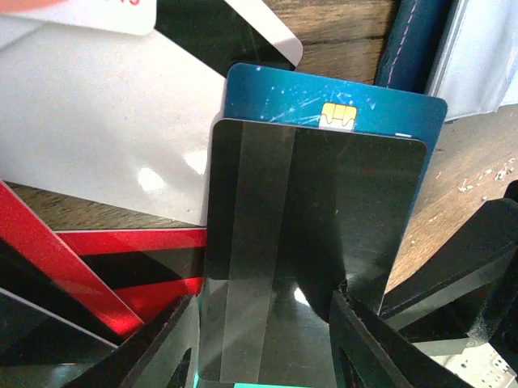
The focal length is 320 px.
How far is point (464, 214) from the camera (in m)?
0.241
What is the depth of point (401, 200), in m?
0.084
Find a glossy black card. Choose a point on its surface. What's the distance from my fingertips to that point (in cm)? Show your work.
Where the fingertips would meet: pixel (264, 312), depth ~ 9.5 cm
Glossy black card: pixel (310, 204), depth ~ 8.3 cm
Forward = object depth - fingertip depth = 8.3 - 9.5 = -1.2 cm
Right of the fingertips ~ 1.2 cm
Down from the fingertips ~ -3.3 cm
Total distance = sqrt(forward**2 + right**2 + down**2) = sqrt((-1.2)**2 + 1.2**2 + (-3.3)**2) = 3.7 cm
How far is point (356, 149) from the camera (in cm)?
7.8
